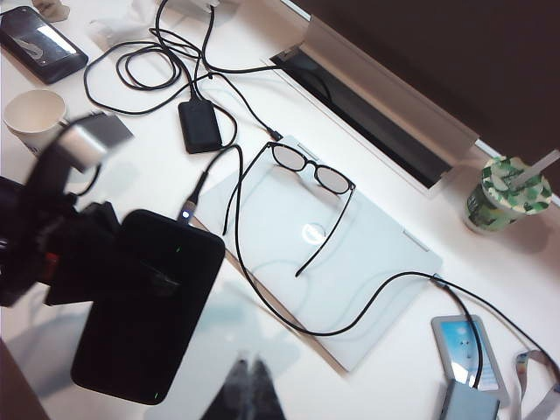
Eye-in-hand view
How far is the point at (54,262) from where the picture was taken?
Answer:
Approx. 0.268 metres.
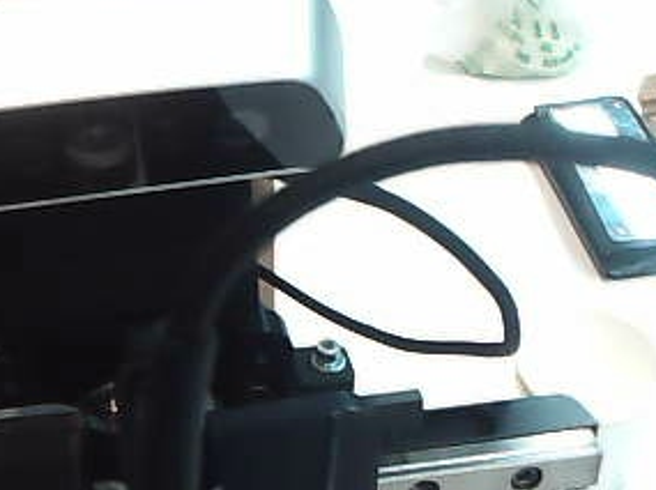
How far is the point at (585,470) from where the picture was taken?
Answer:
Approx. 0.221 metres.
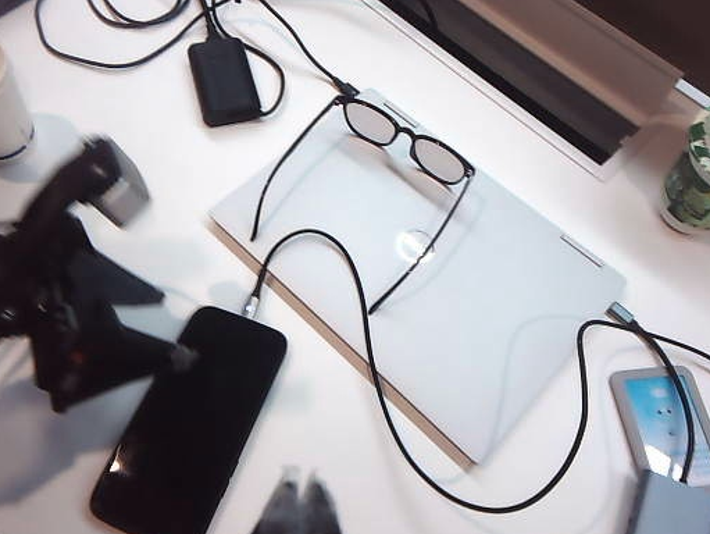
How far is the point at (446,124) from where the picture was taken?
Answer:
Approx. 0.610 metres.
